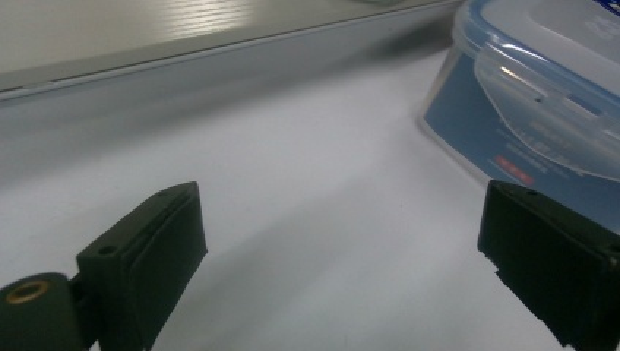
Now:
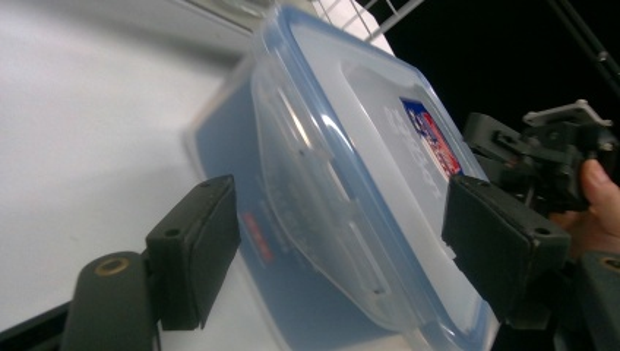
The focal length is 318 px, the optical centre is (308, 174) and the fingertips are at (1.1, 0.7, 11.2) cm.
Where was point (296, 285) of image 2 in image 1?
[561, 191]
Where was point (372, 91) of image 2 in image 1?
[566, 16]
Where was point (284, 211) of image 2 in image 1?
[533, 143]
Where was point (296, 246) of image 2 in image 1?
[555, 162]
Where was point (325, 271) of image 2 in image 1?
[589, 173]
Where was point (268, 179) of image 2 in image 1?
[511, 126]
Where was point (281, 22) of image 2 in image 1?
[475, 18]
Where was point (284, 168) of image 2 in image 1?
[521, 113]
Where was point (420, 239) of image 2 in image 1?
out of view
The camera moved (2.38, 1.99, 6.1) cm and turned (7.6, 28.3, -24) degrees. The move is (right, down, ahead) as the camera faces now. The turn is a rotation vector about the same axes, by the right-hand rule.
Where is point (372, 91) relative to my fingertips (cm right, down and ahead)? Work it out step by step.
Same point in image 1: (566, 16)
Lens distortion: small
Without the rotation = (566, 16) rotated by (-7.6, -28.3, 24) degrees = (389, 154)
Disparity in y = 154 - 91 = 63 px
Pixels from centre = 154 - 174 = -20 px
Depth = (focal length · move down - pixels from centre · move ahead) / disparity = (318 · 1.99 - (-20) · 6.1) / 63 = (632.82 - (-122)) / 63 = 754.82 / 63 = 12.0 cm
Right of the camera = (x - centre x) · depth / focal length = (372 - 308) · 12.0 / 318 = 2.4 cm
Down from the camera = (y - centre y) · depth / focal length = (91 - 174) · 12.0 / 318 = -3.1 cm
From the fingertips = (right, down, depth) - fingertips = (2.4, -3.1, 12.0) - (1.1, 0.7, 11.2) = (1.3, -3.8, 0.8) cm
Between the fingers? no
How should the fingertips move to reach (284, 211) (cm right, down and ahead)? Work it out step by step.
Same point in image 1: (533, 143)
Lens distortion: small
Without the rotation = (533, 143) rotated by (-7.6, -28.3, 24) degrees = (338, 236)
Disparity in x = 338 - 284 = 54 px
Pixels from centre = 338 - 308 = 30 px
Depth = (focal length · move right - pixels from centre · move ahead) / disparity = (318 · 2.38 - 30 · 6.1) / 54 = (756.84 - 183) / 54 = 573.84 / 54 = 10.6 cm
Right of the camera = (x - centre x) · depth / focal length = (284 - 308) · 10.6 / 318 = -0.8 cm
Down from the camera = (y - centre y) · depth / focal length = (211 - 174) · 10.6 / 318 = 1.2 cm
From the fingertips = (right, down, depth) - fingertips = (-0.8, 1.2, 10.6) - (1.1, 0.7, 11.2) = (-1.9, 0.5, -0.6) cm
Between the fingers? yes
